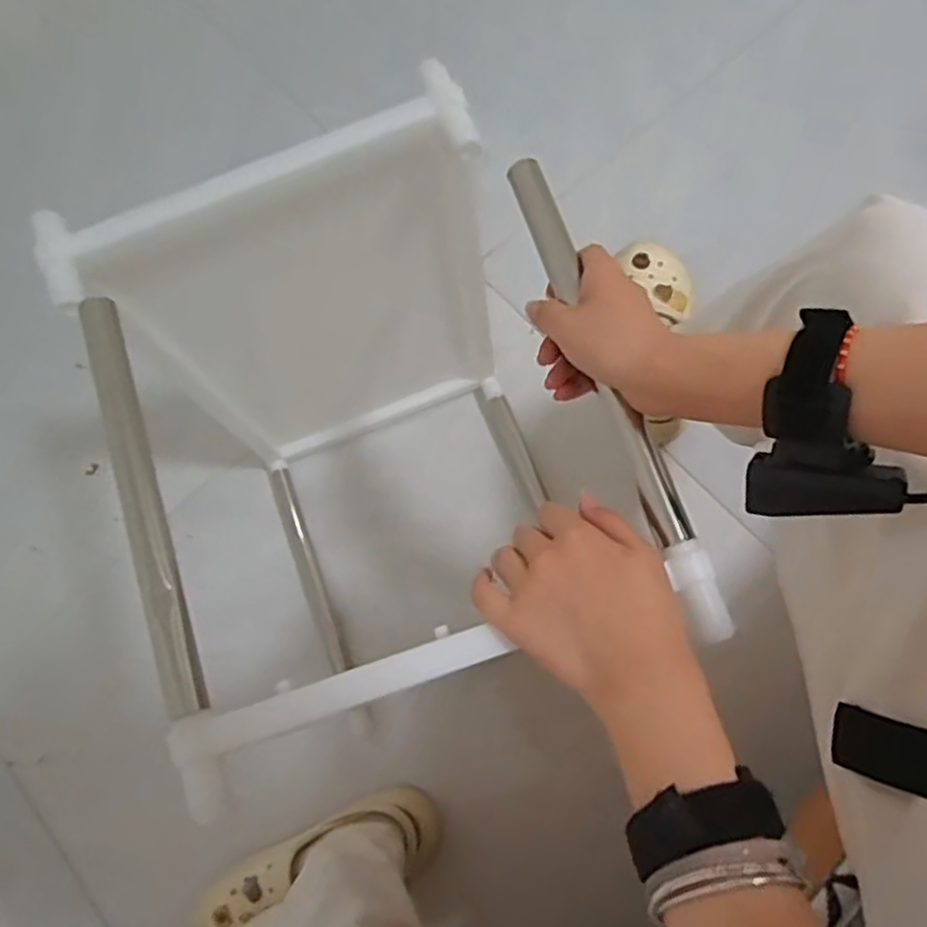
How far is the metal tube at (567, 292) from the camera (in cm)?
42.4
